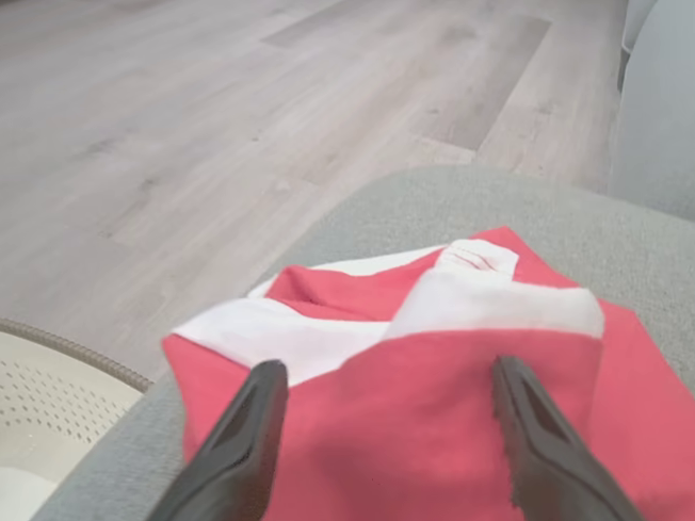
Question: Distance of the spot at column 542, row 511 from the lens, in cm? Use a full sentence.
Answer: The scene depth at the spot at column 542, row 511 is 7.4 cm.

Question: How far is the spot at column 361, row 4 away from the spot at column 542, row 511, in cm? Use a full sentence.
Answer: The estimated distance from the spot at column 542, row 511 to the spot at column 361, row 4 is 214.5 cm.

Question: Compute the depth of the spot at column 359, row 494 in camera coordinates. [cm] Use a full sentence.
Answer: The camera is separated from the spot at column 359, row 494 by 9.9 cm.

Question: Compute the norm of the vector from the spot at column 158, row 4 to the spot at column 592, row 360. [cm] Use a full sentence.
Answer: The straight-line distance between the spot at column 158, row 4 and the spot at column 592, row 360 is 200.7 cm.

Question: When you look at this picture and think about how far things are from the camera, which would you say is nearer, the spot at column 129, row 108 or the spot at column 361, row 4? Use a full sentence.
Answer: Looking at the spot at column 129, row 108 and the spot at column 361, row 4, what sits nearer the lens is the spot at column 129, row 108.

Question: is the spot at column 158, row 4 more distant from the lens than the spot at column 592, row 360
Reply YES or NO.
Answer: YES

